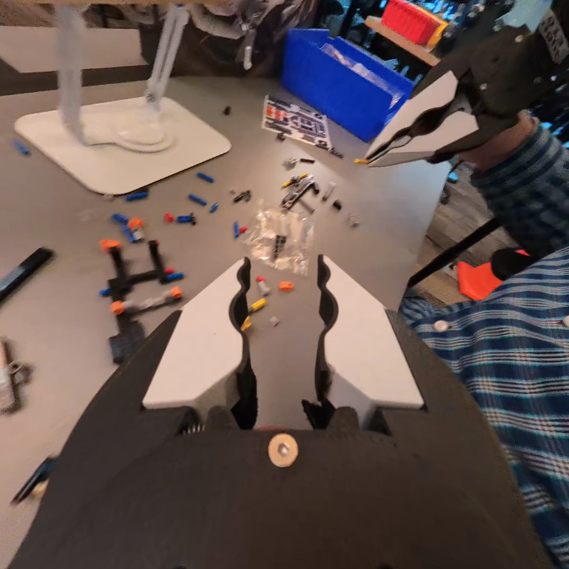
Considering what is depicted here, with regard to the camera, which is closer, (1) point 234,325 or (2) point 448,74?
(1) point 234,325

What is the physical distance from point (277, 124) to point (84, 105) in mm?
320

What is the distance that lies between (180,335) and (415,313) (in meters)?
0.38

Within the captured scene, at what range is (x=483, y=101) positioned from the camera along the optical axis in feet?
0.74

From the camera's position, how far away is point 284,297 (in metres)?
0.28

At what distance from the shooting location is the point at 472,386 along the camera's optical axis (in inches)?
7.26

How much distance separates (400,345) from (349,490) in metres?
0.05

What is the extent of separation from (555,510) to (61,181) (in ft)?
1.58

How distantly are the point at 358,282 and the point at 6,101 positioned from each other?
0.51 metres

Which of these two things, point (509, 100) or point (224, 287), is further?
point (509, 100)

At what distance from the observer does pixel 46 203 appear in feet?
0.81

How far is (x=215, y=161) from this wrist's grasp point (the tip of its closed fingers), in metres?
0.30

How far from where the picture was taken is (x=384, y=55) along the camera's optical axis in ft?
4.89

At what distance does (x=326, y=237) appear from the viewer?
0.36 meters

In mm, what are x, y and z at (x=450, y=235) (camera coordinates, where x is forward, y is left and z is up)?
(1922, -1335, 397)

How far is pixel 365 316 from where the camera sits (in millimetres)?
89

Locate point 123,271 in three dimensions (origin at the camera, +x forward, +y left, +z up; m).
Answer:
(0.228, 0.154, 0.013)

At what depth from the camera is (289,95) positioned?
594 mm

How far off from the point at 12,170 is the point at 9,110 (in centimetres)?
11.3

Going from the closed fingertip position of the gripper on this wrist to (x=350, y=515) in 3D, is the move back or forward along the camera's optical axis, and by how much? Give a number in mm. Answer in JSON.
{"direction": "back", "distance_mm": 111}

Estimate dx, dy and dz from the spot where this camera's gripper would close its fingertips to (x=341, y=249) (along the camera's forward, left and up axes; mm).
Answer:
(201, -84, 36)

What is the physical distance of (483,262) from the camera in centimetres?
187.5

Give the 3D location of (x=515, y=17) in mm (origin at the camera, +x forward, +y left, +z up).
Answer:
(2302, -2225, 2580)

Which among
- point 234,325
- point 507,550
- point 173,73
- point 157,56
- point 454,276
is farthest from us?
point 454,276

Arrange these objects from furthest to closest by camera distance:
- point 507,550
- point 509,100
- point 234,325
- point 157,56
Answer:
point 157,56 > point 509,100 > point 234,325 > point 507,550

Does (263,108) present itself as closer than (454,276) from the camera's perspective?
Yes

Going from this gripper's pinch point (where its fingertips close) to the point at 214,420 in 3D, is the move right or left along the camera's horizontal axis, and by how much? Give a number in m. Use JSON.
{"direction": "left", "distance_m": 0.017}
